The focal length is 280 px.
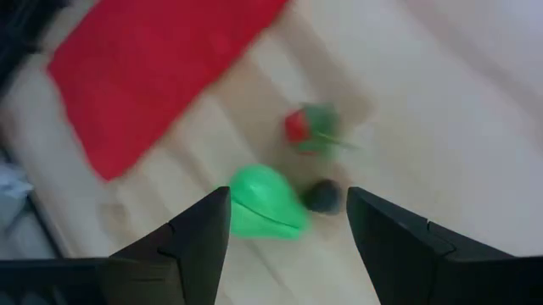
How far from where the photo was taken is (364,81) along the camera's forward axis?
0.608ft

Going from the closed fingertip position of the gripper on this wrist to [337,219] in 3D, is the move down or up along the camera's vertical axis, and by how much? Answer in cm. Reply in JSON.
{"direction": "down", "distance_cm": 2.8}

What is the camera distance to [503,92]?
15.8cm

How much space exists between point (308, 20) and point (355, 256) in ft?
0.559

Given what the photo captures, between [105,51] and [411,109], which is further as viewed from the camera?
[105,51]

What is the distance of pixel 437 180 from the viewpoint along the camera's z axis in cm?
17.1

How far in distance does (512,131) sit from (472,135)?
20 millimetres

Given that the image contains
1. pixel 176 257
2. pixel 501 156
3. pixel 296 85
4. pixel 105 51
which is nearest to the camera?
pixel 176 257

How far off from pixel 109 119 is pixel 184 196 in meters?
0.099

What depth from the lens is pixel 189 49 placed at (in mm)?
221

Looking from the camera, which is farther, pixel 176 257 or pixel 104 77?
pixel 104 77

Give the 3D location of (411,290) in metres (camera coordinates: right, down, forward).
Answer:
(0.035, 0.034, 0.068)

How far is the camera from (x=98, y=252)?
10.37 inches

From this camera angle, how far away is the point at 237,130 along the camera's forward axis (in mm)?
219

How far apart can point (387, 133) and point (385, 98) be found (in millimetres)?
23

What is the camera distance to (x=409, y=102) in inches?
6.90

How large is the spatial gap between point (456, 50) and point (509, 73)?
31 millimetres

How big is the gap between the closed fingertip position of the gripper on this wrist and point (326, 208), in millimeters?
77

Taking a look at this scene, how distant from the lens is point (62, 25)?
27.6 centimetres

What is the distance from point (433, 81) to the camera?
0.170 m

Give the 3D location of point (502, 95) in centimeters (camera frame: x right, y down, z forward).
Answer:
(13.5, -3.4, 15.8)

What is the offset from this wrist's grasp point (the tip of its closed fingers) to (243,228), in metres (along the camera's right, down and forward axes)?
(-0.027, 0.028, 0.062)

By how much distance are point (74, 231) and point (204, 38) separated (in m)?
0.231

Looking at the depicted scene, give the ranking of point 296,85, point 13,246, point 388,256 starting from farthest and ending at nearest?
1. point 13,246
2. point 296,85
3. point 388,256

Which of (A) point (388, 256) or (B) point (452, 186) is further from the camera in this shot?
(B) point (452, 186)

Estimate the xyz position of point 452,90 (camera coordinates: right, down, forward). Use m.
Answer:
(0.112, -0.038, 0.167)

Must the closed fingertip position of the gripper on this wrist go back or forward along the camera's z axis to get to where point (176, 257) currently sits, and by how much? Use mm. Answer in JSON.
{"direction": "back", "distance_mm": 53}
